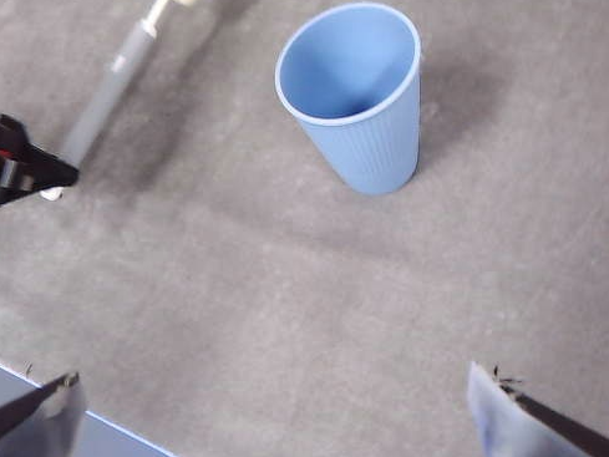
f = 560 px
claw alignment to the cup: Right 44 mm and up 68 mm.
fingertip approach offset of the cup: 274 mm.
